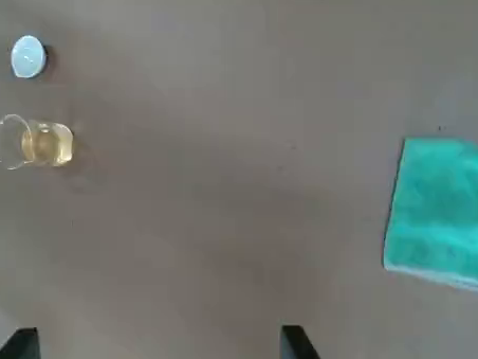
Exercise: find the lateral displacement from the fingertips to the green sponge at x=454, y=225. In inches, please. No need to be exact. 11 inches right
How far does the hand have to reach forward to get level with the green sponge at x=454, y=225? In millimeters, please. around 269 millimeters
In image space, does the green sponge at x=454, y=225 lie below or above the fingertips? above
